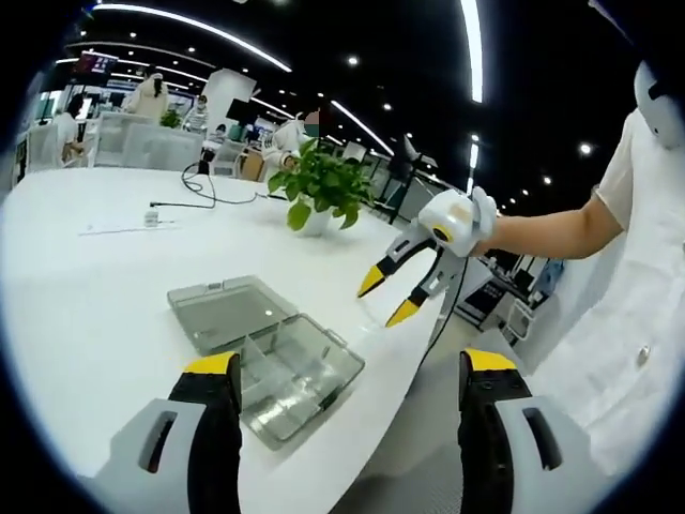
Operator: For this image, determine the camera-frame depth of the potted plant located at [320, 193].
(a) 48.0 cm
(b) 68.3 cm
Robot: (b) 68.3 cm
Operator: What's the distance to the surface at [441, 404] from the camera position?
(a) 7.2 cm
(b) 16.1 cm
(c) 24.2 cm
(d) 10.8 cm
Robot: (c) 24.2 cm
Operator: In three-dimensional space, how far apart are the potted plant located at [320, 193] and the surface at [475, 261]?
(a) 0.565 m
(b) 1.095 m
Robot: (b) 1.095 m
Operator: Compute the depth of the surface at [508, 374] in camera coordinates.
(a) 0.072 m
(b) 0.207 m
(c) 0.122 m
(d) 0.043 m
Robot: (a) 0.072 m
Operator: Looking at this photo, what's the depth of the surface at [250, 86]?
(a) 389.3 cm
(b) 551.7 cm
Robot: (a) 389.3 cm
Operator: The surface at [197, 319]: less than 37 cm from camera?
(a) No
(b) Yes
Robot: (b) Yes
